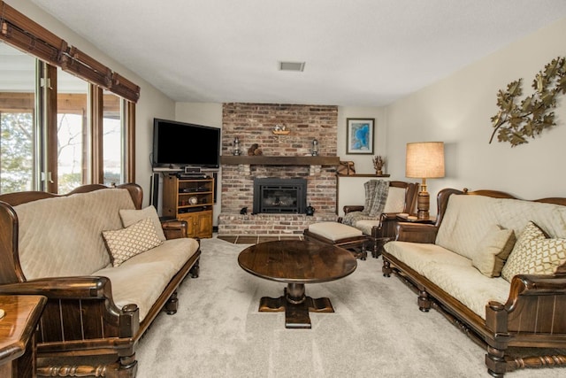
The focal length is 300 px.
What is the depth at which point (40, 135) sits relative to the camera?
90.9 inches

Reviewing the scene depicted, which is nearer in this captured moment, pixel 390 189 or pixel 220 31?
pixel 220 31

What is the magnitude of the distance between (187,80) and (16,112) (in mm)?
2192

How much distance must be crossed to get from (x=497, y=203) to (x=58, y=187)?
3.75 metres

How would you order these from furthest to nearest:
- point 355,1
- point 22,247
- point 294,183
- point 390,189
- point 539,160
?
1. point 294,183
2. point 390,189
3. point 539,160
4. point 355,1
5. point 22,247

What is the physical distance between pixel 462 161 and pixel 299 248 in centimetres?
215

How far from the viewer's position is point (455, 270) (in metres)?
2.16

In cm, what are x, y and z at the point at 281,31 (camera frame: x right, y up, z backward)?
(-1, 134, -253)

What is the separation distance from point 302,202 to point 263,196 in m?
0.73

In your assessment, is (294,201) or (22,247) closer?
(22,247)

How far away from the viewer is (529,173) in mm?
2508

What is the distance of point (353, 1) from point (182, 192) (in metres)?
3.49

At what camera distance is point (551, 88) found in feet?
7.63

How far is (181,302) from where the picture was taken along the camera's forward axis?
248 cm

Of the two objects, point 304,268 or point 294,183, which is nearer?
point 304,268

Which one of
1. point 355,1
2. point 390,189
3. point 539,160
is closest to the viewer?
point 355,1

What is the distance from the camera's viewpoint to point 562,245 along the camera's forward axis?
174cm

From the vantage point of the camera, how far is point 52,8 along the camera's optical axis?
2256 mm

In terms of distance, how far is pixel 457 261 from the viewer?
2.41 meters

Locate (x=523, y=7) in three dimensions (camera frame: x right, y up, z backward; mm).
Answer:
(1708, 1285, -2105)

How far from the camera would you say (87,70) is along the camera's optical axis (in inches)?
108

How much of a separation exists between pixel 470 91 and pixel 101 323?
3853 millimetres

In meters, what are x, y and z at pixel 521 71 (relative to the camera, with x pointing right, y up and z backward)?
(2.08, 1.03, -2.59)
